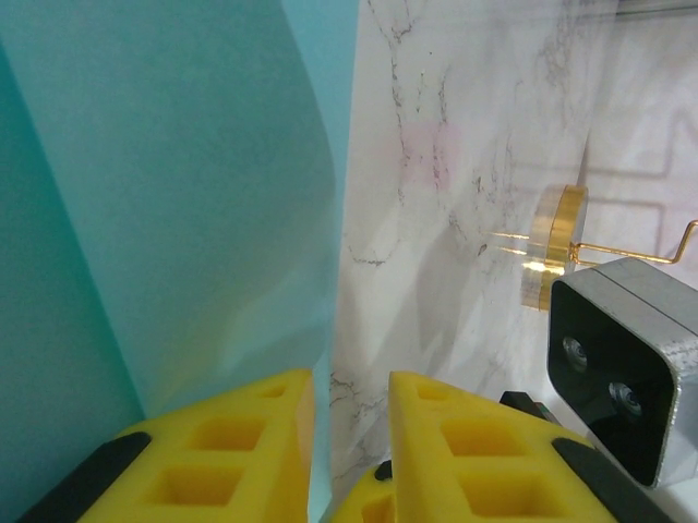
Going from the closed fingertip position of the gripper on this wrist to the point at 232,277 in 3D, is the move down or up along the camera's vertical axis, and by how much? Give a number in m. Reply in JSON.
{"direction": "up", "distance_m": 0.026}

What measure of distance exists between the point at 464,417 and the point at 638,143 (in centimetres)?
68.3

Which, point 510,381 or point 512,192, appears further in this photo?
point 510,381

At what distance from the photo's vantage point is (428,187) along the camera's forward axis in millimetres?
150

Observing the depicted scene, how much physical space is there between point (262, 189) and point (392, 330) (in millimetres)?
83

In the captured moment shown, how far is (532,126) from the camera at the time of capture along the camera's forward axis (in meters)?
0.28

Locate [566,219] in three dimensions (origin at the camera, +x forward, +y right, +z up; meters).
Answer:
(0.450, 0.232, 0.043)

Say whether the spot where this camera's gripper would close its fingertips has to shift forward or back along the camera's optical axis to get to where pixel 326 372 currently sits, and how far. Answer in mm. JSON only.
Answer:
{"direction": "forward", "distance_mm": 21}

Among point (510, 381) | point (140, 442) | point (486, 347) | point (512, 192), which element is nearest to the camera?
point (140, 442)

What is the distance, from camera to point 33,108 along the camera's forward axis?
0.160ft

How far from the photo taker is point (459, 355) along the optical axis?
0.763ft

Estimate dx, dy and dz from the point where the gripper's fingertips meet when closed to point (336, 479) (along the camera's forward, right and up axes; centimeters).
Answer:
(4.1, -0.5, -4.1)

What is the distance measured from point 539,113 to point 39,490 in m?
0.31

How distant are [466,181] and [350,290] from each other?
0.09 meters

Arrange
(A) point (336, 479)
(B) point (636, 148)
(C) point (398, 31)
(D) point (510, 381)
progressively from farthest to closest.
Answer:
(B) point (636, 148)
(D) point (510, 381)
(A) point (336, 479)
(C) point (398, 31)

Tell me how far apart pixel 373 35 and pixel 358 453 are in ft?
0.42

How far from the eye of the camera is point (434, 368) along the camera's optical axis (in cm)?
19.8

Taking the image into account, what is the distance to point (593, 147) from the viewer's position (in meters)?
0.62

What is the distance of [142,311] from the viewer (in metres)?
0.07

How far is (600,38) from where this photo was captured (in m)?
0.49

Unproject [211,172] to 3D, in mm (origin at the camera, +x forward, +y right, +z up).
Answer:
(71, -23, 15)

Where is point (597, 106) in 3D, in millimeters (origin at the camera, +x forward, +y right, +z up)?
(621, 367, 226)

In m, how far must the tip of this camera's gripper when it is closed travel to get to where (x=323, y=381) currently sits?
0.02

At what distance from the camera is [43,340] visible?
55 mm

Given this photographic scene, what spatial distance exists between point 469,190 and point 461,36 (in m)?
0.06

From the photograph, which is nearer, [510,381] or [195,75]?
[195,75]

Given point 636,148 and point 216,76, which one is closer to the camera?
point 216,76
